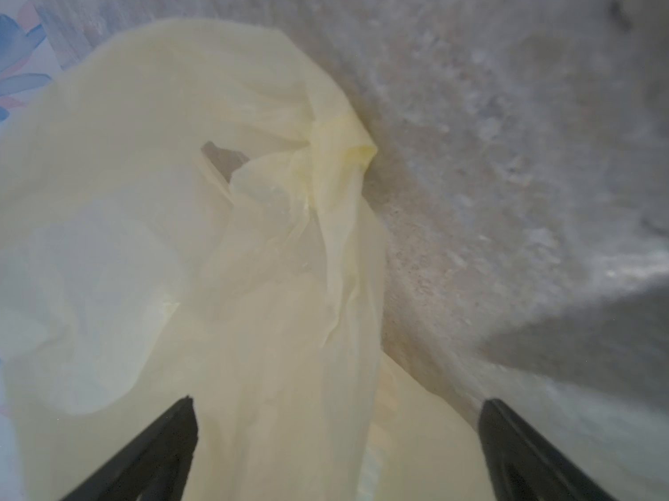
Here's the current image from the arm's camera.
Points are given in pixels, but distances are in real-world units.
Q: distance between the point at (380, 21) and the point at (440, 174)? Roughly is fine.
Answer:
3cm
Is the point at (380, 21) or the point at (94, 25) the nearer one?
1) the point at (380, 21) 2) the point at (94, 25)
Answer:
1)
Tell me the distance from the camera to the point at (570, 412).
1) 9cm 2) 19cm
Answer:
1)
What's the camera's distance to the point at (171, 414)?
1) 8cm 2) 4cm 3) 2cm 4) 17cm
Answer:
1)
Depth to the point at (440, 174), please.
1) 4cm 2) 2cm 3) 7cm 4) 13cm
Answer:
3)
